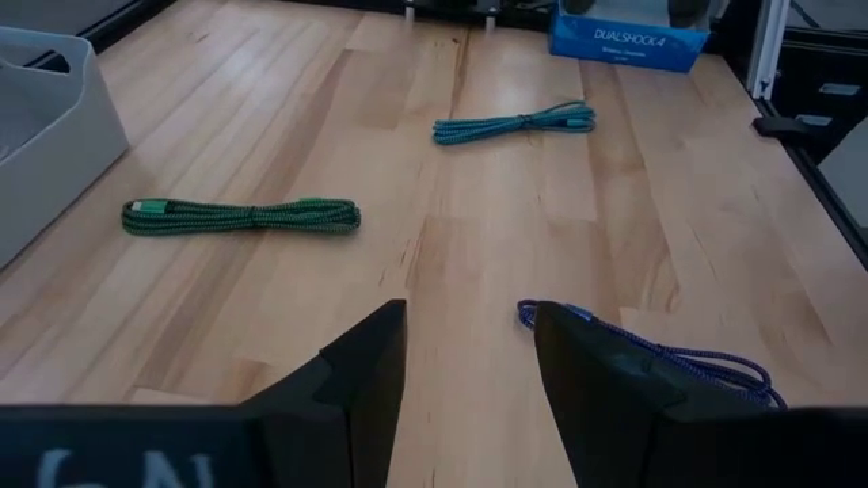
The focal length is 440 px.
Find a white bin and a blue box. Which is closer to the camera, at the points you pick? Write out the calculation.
White bin: at (64, 143), depth ≈ 30.8 cm
Blue box: at (586, 38), depth ≈ 53.4 cm
Compare the depths: 30.8 < 53.4
Closer: white bin
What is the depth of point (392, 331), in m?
0.086
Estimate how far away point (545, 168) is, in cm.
39.4
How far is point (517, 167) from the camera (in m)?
0.393
